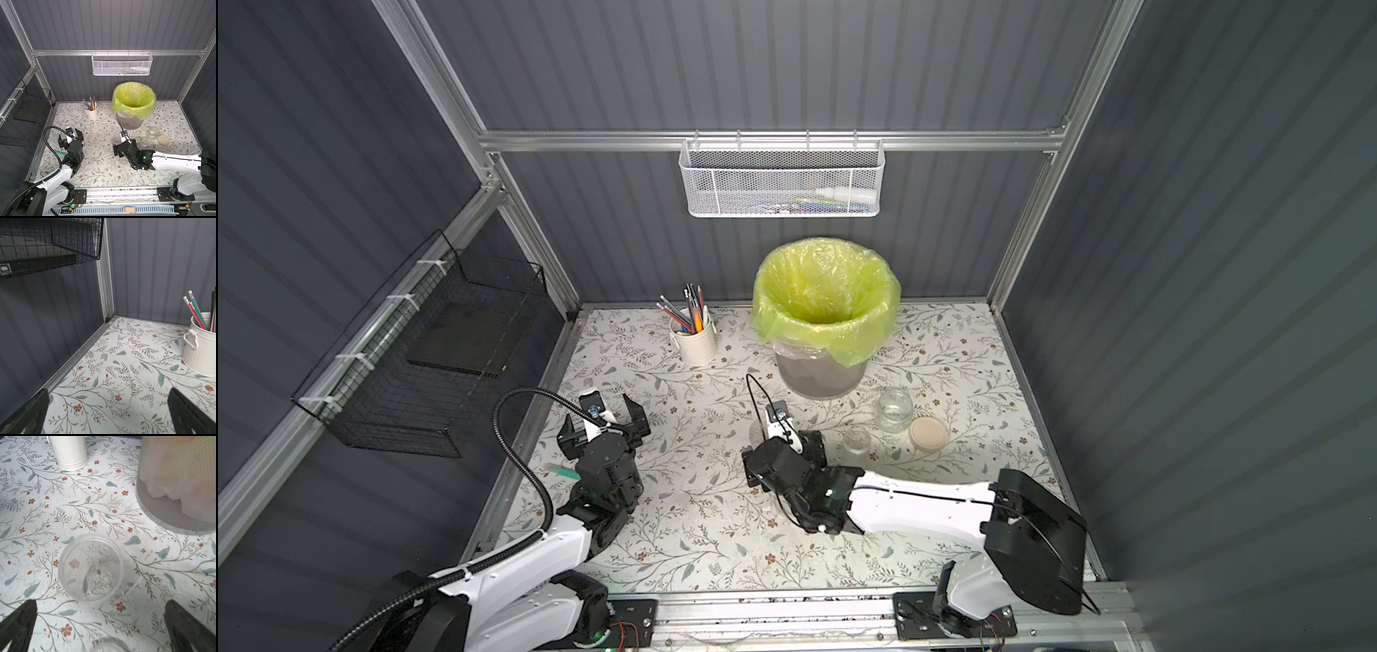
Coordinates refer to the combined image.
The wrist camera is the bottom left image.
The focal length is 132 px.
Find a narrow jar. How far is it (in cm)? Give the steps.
Pixel: (91, 568)
Edges: (60, 556), (122, 580)
Apparent size = sqrt((122 - 60)^2 + (580 - 556)^2) = 66 px
Physical size ≈ 12.4 cm
Depth = focal length * physical size / apparent size = 132 * 12.4 / 66 = 24.8 cm
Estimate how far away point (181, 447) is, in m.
0.151
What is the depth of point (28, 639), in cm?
8.6
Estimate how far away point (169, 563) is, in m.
0.240
